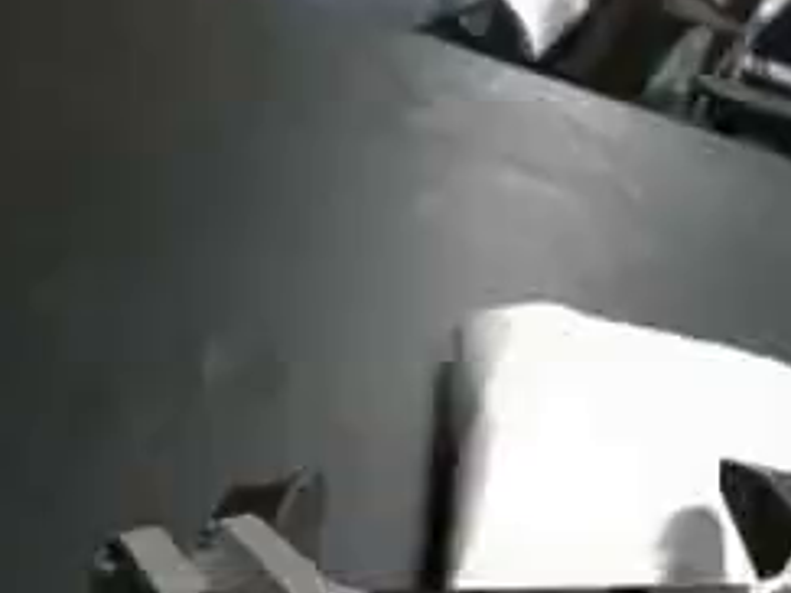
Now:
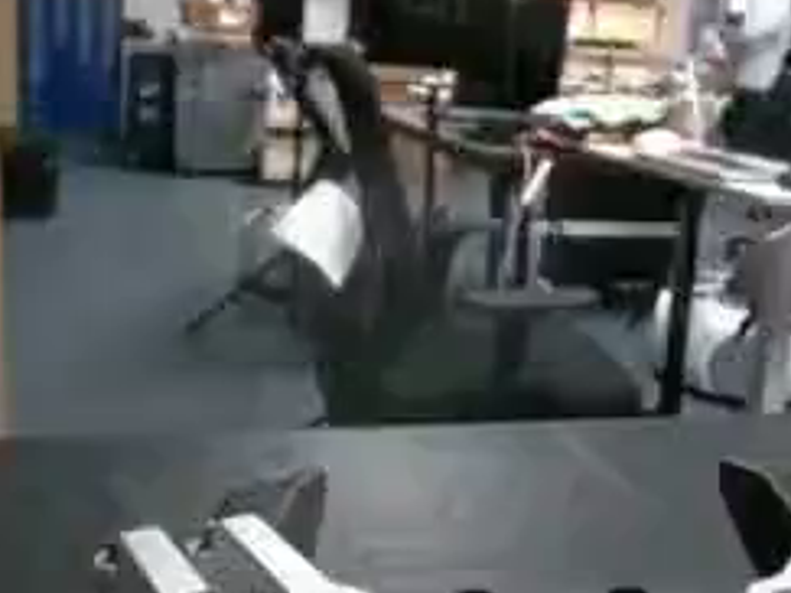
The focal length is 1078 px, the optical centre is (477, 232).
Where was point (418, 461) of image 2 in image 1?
[719, 155]
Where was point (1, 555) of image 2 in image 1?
[313, 81]
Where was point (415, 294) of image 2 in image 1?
[639, 61]
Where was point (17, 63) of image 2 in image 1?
out of view
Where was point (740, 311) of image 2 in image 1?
out of view
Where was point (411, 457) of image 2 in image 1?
[711, 150]
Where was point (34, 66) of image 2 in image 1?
out of view
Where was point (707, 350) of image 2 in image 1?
out of view
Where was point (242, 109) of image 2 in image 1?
out of view
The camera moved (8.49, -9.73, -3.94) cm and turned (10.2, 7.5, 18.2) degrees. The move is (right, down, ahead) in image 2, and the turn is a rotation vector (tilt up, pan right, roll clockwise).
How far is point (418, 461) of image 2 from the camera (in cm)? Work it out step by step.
In image 1: (719, 155)
Lens distortion: small
With the camera's turn undone = (719, 155) rotated by (-10.2, -7.5, -18.2) degrees = (571, 296)
Disparity in y = 296 - 461 = -165 px
Pixels from centre = 296 - 232 = 64 px
Depth = (focal length · move down - pixels from centre · move ahead) / disparity = (1078 · (-9.73) - 64 · (-3.94)) / (-165) = (-10488.94 - (-252.16)) / (-165) = -10236.78 / (-165) = 62.0 cm
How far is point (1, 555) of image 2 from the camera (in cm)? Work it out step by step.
In image 1: (313, 81)
Lens distortion: small
With the camera's turn undone = (313, 81) rotated by (-10.2, -7.5, -18.2) degrees = (158, 352)
Disparity in y = 352 - 555 = -203 px
Pixels from centre = 352 - 232 = 120 px
Depth = (focal length · move down - pixels from centre · move ahead) / disparity = (1078 · (-9.73) - 120 · (-3.94)) / (-203) = (-10488.94 - (-472.8)) / (-203) = -10016.14 / (-203) = 49.3 cm
